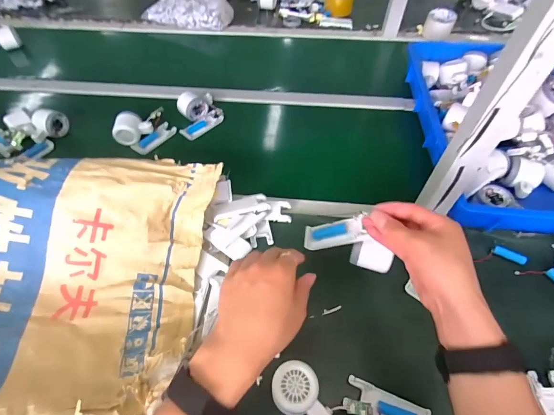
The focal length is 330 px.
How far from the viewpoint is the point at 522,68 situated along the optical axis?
37.0 cm

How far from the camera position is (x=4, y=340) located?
1.381 feet

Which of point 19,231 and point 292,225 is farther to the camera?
point 292,225

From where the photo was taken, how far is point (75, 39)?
4.839ft

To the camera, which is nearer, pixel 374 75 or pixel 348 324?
pixel 348 324

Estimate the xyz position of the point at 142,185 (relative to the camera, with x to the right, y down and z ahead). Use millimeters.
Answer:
(-204, -34, 493)

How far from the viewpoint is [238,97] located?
887mm

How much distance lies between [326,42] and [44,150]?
2.807 feet

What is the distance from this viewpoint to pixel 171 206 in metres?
0.536

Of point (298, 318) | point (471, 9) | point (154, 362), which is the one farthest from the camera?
point (471, 9)

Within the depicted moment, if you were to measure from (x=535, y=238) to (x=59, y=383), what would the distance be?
76.6 cm

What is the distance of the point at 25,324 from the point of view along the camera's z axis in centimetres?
44.6

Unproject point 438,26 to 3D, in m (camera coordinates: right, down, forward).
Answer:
(0.511, -0.574, 1.066)

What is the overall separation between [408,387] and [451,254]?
35.8cm

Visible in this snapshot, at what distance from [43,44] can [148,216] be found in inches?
60.13

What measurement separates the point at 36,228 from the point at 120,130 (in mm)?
329

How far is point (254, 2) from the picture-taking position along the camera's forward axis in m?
1.250

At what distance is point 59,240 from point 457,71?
0.898m

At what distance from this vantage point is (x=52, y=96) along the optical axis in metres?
0.763

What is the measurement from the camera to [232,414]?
0.439 m

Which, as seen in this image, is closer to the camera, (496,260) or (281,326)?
(281,326)

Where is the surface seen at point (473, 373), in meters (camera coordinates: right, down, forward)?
(0.180, 0.154, 0.316)

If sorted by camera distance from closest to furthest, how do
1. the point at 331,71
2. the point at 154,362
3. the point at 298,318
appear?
1. the point at 298,318
2. the point at 154,362
3. the point at 331,71
